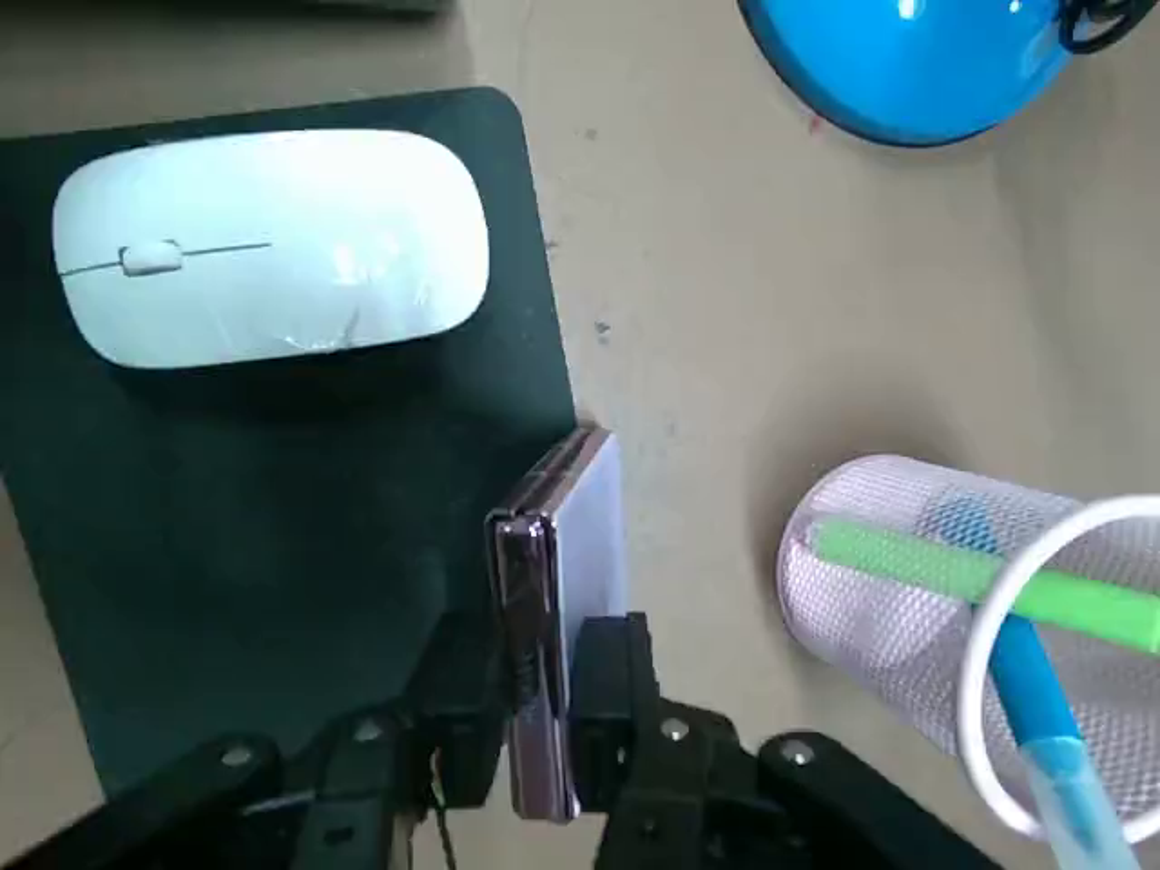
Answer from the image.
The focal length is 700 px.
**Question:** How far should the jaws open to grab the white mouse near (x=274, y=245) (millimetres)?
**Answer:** 56

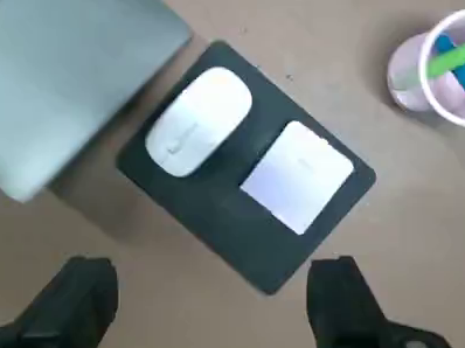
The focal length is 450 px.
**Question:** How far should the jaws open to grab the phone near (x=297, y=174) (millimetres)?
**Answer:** 72

